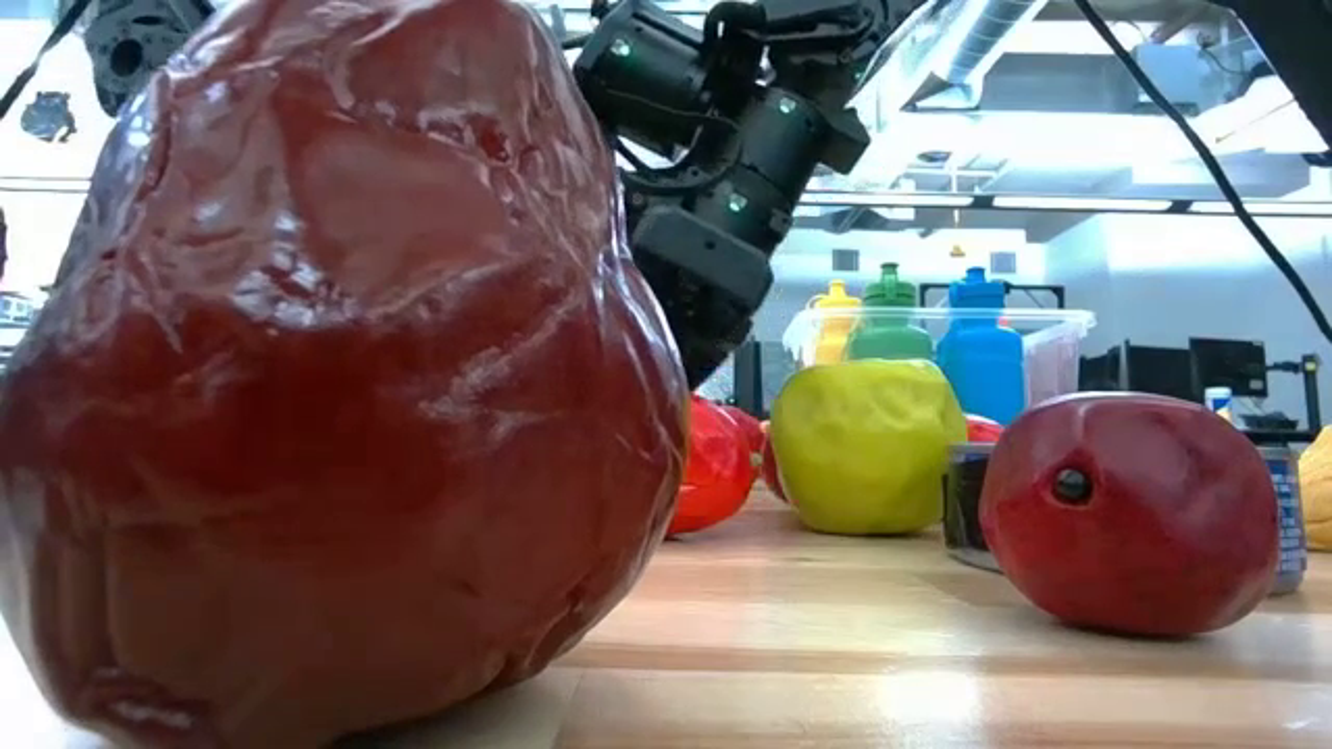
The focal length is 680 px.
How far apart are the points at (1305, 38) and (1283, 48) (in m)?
0.01
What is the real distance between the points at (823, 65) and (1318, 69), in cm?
28.4
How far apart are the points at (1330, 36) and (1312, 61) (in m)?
0.02
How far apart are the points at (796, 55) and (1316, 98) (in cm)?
30.4
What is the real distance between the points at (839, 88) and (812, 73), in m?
0.02
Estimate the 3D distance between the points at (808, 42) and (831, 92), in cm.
3.4
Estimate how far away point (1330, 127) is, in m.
0.39
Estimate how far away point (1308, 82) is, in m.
0.38
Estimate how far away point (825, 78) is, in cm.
35.4
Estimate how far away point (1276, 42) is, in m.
0.39
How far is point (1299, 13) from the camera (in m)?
0.37
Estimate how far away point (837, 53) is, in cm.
33.9
